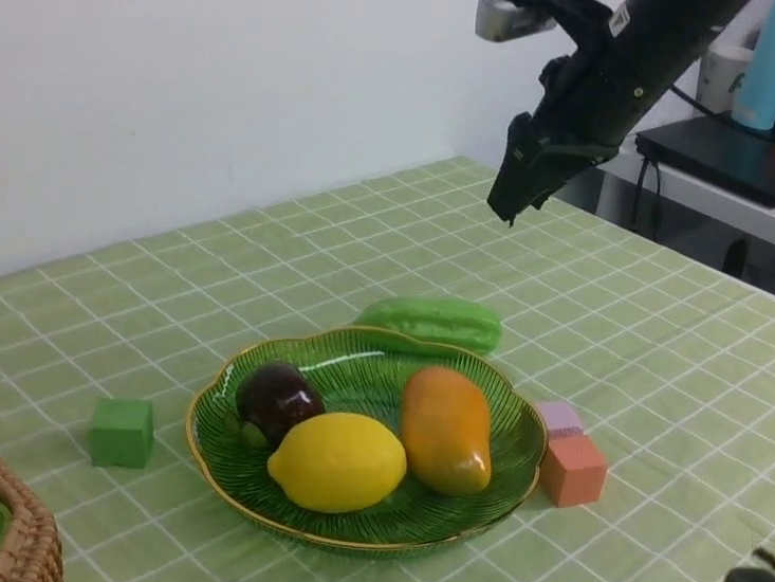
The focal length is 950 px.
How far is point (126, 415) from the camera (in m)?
0.622
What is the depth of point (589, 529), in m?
0.636
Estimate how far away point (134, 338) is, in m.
0.753
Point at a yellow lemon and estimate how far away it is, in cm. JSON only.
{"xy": [339, 458], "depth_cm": 58.2}
